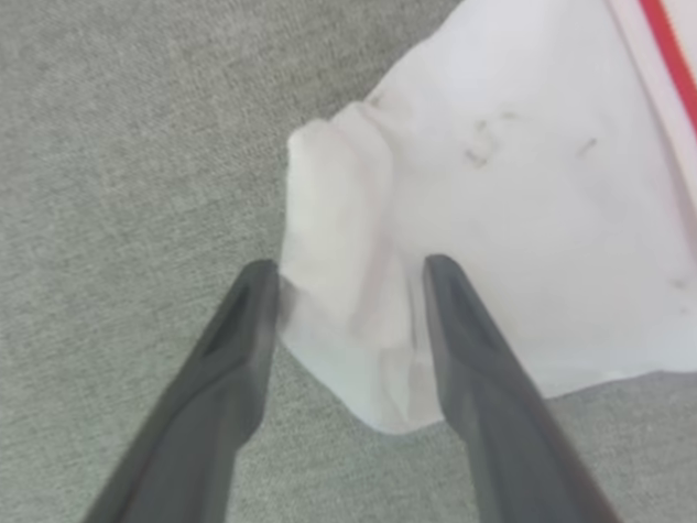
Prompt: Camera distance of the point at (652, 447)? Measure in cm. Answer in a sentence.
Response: The z-distance from the camera to the point at (652, 447) is 13 centimetres.

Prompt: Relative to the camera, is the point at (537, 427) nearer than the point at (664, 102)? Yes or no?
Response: yes

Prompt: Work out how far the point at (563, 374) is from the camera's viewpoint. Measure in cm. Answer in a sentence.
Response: In camera coordinates, the point at (563, 374) has a depth of 13 centimetres.

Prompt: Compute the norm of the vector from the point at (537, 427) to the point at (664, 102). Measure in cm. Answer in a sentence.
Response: The direct distance between the point at (537, 427) and the point at (664, 102) works out to 8 centimetres.

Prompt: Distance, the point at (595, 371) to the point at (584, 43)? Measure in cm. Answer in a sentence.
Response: The 3D distance between the point at (595, 371) and the point at (584, 43) comes to 8 centimetres.

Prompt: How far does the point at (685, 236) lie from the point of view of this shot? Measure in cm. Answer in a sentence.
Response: The camera sees the point at (685, 236) at a depth of 11 centimetres.

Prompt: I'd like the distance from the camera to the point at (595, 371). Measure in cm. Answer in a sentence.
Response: Measured from the camera, the point at (595, 371) is 13 centimetres away.

